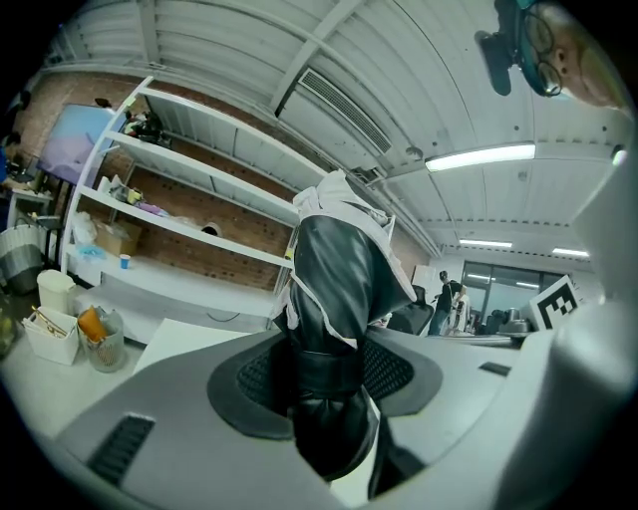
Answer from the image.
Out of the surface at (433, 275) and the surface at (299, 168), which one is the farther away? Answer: the surface at (433, 275)
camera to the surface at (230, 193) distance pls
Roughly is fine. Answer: about 4 ft
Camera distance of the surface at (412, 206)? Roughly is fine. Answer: about 10 ft
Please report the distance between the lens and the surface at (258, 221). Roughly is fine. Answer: about 5 ft
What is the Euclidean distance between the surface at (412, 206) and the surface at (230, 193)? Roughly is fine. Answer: about 11 ft
